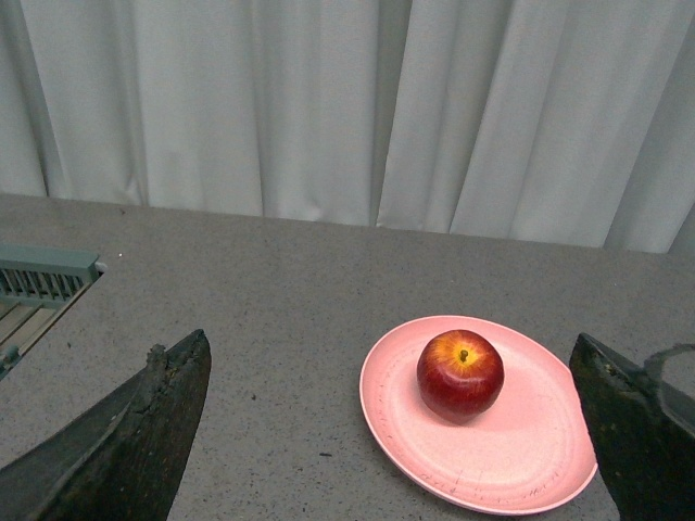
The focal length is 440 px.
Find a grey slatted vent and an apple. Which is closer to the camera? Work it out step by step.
Grey slatted vent: pixel (38, 282), depth ≈ 63.6 cm
Apple: pixel (458, 375), depth ≈ 38.5 cm
Comparison: 38.5 < 63.6
Closer to the camera: apple
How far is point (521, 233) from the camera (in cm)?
75.7
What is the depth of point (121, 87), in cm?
68.6
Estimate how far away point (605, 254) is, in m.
0.736
